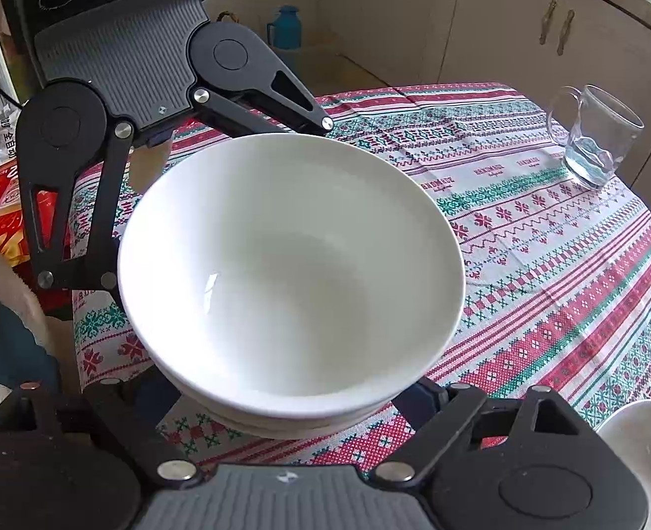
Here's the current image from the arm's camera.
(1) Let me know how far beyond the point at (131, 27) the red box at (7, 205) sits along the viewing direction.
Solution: The red box at (7, 205) is 0.293m farther back.
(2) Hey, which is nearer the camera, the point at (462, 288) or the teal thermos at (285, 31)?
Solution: Pretty sure it's the point at (462, 288).
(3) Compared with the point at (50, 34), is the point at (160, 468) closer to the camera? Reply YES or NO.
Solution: YES.
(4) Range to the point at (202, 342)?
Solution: It's 0.123m away.
